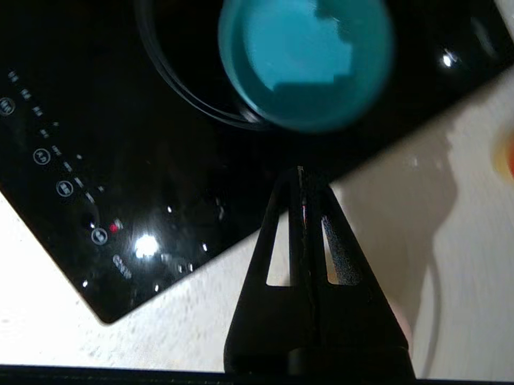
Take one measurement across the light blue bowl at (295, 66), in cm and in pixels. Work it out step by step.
Real size ≈ 12.4 cm
Opposite edges: (223, 66), (392, 66)
Size in the image = 392 − 223 = 169 px
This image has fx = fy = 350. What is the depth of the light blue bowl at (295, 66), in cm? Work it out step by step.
Depth = focal length × real size ÷ size in the image = 350 × 12.4 ÷ 169 = 25.7 cm
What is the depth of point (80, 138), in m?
0.275
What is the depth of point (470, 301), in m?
0.327
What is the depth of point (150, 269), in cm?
29.6
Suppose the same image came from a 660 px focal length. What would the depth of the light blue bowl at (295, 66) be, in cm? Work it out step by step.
Depth = focal length × real size ÷ size in the image = 660 × 12.4 ÷ 169 = 48.4 cm
